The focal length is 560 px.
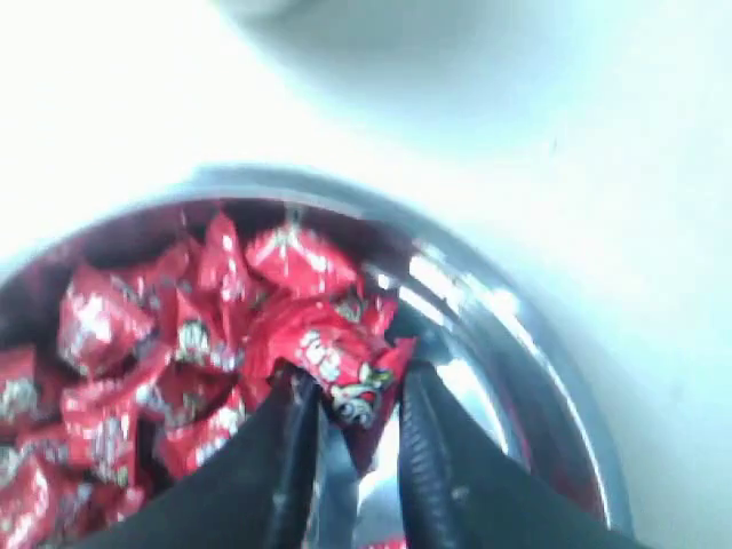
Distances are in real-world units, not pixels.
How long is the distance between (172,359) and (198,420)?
26 millimetres

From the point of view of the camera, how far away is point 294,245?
0.589 ft

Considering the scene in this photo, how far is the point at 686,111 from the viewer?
20.1 cm

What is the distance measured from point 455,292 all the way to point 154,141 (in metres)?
0.12

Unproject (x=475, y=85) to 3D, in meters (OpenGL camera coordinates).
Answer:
(0.040, 0.059, -0.202)

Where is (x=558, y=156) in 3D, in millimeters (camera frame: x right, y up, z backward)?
(70, 34, -203)

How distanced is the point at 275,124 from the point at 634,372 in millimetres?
157

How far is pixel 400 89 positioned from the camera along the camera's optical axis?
20.3 centimetres

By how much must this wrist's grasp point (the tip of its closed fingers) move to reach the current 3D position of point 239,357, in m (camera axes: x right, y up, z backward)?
(-0.041, -0.004, -0.068)

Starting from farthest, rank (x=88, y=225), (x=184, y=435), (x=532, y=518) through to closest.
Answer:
(x=184, y=435) → (x=88, y=225) → (x=532, y=518)

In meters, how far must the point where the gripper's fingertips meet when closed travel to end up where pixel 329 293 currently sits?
0.06

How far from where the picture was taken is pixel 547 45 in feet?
0.66

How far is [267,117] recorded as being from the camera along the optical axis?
0.20 m

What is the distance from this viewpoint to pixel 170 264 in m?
0.19

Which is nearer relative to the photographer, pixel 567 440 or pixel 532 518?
pixel 532 518

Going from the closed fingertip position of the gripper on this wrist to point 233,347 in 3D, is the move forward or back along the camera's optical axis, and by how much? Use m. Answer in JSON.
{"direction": "forward", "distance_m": 0.065}

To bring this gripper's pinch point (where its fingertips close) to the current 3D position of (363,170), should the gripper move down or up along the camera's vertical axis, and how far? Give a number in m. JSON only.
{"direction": "up", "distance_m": 0.061}

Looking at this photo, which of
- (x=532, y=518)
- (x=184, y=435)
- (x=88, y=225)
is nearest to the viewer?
(x=532, y=518)

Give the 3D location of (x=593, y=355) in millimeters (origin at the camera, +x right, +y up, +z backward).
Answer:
(82, -37, -204)

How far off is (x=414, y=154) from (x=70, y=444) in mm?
155

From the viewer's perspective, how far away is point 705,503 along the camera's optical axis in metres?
0.20

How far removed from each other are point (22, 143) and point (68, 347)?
0.08 meters

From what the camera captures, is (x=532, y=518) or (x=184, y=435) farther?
(x=184, y=435)

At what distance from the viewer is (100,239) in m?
0.18

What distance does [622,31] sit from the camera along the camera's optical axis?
0.20 m

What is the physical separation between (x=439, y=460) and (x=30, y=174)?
19.4 centimetres

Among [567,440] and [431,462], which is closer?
[431,462]
